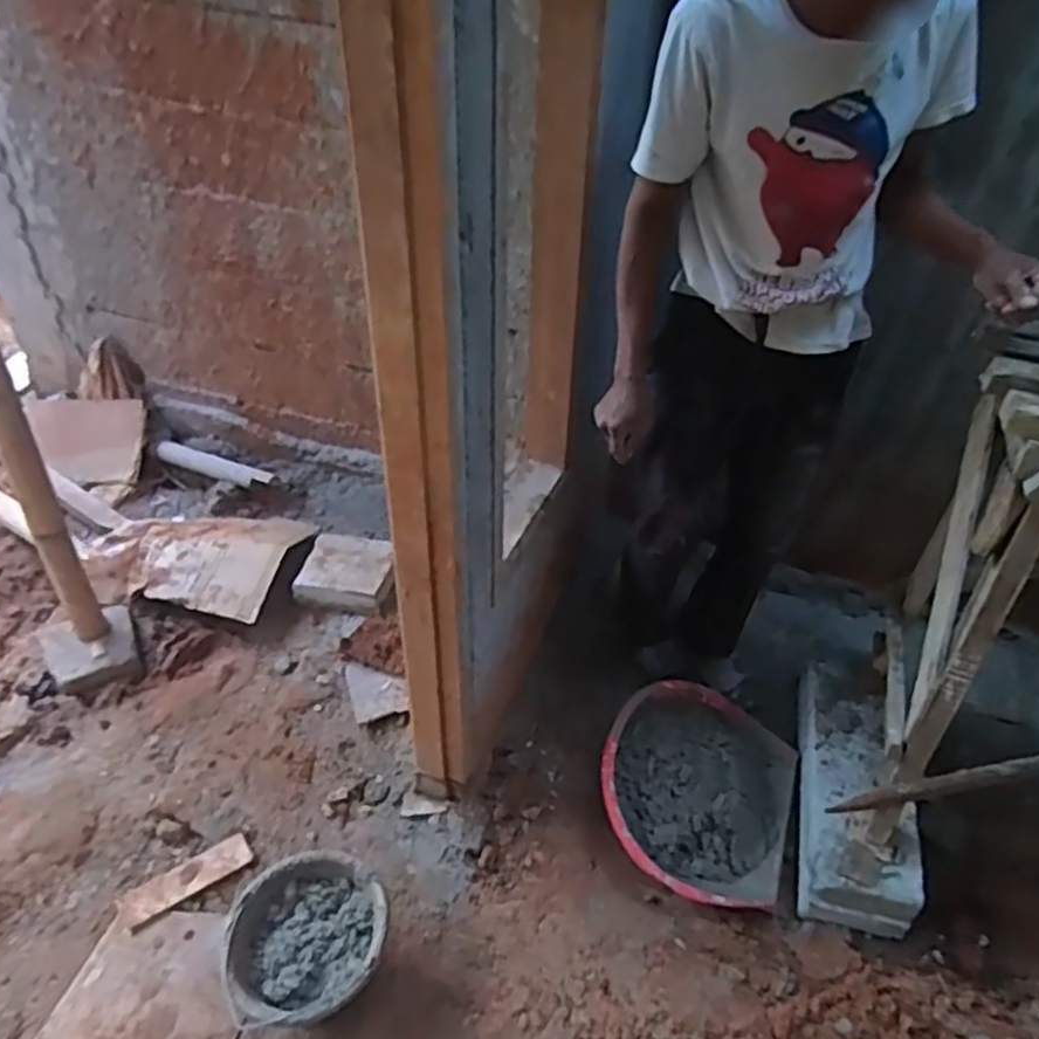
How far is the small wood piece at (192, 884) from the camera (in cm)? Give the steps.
Edges: (117, 917), (248, 842)
Real size ≈ 27.6 cm
Size in the image = sqrt((248 - 117)^2 + (917 - 842)^2) = 151 px
Focal length ≈ 790 px
Distance = focal length * real size / size in the image = 790 * 27.6 / 151 = 144.4 cm
